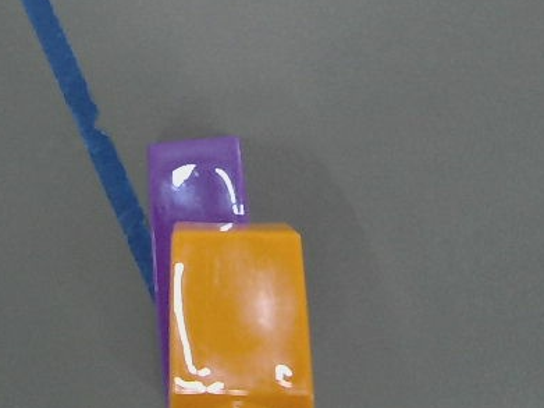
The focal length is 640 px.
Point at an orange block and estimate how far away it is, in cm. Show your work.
Position in the image: (241, 385)
Opposite edges: (170, 342), (308, 342)
Span in pixels = 308 - 170 = 138 px
Actual span ~ 3.2 cm
Distance from the camera = focal length * actual span / span in pixels = 640 * 3.2 / 138 = 14.8 cm
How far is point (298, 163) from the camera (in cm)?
23.0
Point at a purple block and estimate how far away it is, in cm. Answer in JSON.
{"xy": [198, 178], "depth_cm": 21.0}
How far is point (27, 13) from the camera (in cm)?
23.9
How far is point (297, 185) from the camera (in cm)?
23.0
